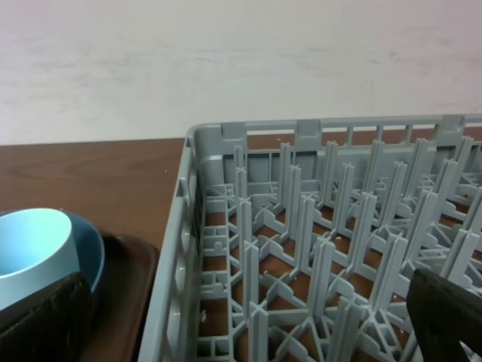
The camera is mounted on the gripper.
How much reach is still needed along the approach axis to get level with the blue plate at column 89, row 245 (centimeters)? around 17.5cm
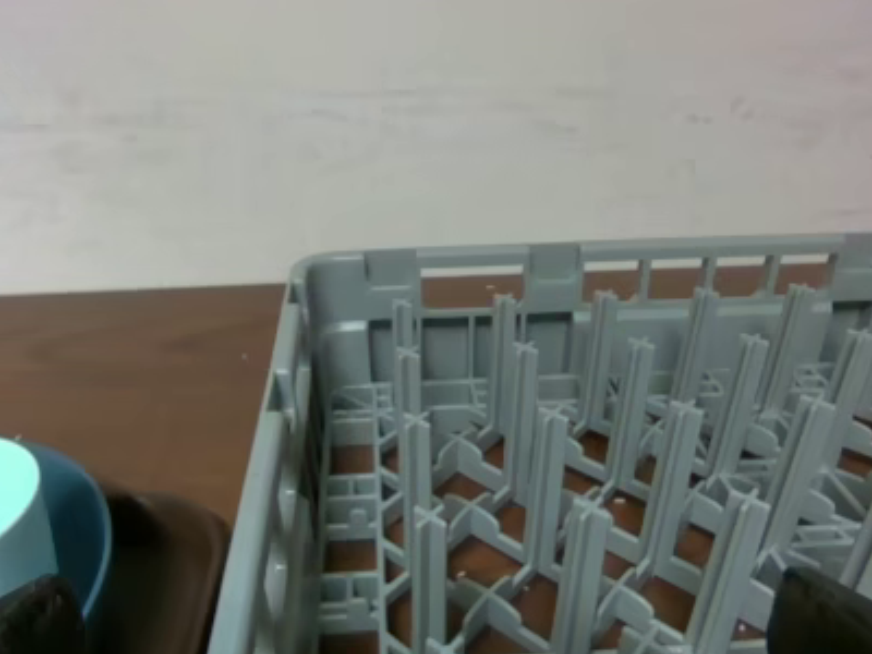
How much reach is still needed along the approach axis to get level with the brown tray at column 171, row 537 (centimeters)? around 20.8cm
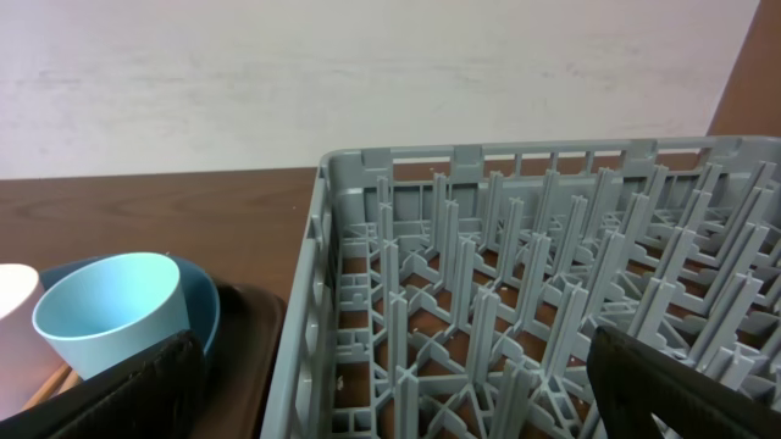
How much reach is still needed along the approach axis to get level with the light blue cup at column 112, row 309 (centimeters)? around 14.5cm
